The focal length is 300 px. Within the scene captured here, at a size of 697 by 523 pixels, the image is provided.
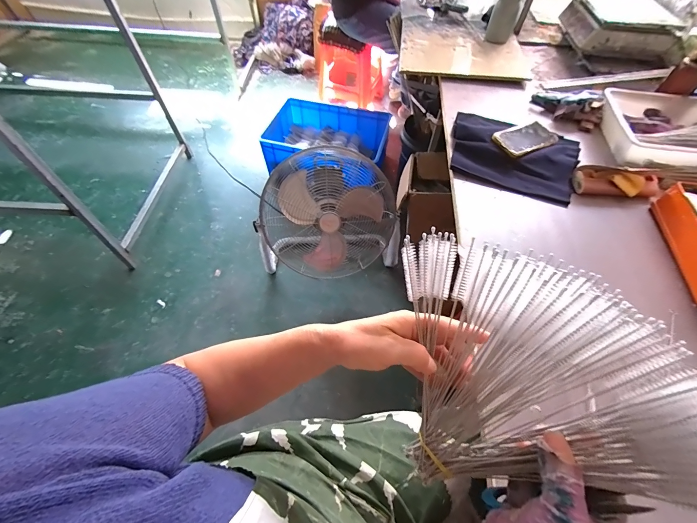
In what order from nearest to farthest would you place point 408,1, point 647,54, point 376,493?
point 376,493 < point 647,54 < point 408,1

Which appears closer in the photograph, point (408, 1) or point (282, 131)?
point (408, 1)

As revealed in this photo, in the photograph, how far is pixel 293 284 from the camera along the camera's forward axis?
1.239 metres

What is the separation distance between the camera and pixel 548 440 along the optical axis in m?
0.235

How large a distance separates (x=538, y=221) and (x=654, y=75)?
692 mm

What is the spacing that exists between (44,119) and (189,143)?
1157 millimetres

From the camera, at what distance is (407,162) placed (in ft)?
3.847

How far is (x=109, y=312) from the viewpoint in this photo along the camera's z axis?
4.803 ft

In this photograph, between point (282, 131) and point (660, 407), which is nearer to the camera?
point (660, 407)

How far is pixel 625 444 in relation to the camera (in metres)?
0.209

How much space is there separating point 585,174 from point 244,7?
215.6cm

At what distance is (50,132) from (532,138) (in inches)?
109.36

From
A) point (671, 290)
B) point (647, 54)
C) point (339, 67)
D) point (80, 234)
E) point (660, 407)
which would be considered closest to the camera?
point (660, 407)

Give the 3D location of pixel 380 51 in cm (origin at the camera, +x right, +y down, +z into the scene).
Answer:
(17.6, -116.4, 165.3)

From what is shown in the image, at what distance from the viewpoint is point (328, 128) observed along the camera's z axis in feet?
5.065

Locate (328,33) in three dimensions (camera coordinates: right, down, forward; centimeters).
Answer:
(-9.4, -110.0, 143.5)

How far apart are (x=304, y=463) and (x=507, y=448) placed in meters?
0.288

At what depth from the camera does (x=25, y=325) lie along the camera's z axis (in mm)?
1229

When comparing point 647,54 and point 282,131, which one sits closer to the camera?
point 647,54

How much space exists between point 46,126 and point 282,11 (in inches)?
66.95

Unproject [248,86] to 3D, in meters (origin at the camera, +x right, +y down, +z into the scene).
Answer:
(-0.601, -1.052, 1.791)

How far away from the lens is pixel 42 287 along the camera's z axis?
1.279 metres

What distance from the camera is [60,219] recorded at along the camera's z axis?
4.087ft
